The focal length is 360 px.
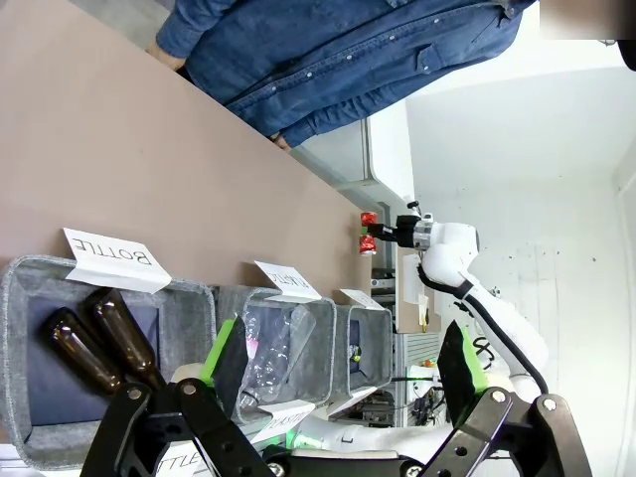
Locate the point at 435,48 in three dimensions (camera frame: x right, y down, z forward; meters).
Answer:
(0.204, -0.384, 0.564)

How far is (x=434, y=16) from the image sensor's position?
50.0cm

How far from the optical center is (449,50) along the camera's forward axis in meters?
0.567

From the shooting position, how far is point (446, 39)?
0.543 metres

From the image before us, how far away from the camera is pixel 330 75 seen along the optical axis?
63.9 cm

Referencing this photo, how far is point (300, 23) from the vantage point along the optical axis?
560 mm

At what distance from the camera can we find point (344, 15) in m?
0.534

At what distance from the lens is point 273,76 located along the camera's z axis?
0.676 m

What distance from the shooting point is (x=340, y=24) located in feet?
1.814

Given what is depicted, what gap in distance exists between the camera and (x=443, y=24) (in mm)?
513
